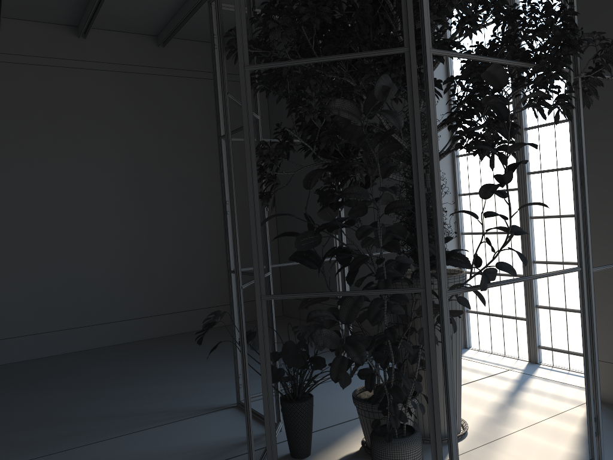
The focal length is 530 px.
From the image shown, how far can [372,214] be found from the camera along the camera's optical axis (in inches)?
256

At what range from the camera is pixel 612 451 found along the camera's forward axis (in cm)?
320

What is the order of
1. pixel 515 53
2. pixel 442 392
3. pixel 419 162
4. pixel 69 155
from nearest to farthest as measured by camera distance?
pixel 419 162, pixel 442 392, pixel 515 53, pixel 69 155

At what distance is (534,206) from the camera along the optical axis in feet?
16.4

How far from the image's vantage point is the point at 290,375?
11.4ft

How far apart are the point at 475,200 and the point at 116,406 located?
13.2 feet

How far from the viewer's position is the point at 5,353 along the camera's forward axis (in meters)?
6.60

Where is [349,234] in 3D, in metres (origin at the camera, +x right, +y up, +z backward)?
(0.56, -0.06, -6.93)

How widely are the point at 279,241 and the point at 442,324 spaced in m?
6.25

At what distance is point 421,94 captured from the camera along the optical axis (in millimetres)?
2983

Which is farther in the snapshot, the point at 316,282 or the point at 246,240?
the point at 246,240

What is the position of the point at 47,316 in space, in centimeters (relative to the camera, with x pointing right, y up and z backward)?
(-334, -112, -685)

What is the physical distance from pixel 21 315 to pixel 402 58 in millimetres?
5900

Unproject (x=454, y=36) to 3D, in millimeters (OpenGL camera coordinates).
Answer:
(971, 1265, -3480)

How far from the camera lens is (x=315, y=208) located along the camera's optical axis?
7598 millimetres

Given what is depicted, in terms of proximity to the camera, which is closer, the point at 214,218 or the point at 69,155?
the point at 69,155

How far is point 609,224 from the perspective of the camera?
3.85 metres

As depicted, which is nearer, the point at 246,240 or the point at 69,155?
the point at 69,155

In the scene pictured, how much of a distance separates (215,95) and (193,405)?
2637 millimetres

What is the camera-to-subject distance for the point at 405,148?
354 centimetres

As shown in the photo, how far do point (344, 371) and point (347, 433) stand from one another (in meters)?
1.32

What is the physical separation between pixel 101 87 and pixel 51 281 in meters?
2.69

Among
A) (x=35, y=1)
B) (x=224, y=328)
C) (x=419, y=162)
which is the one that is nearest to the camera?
(x=419, y=162)
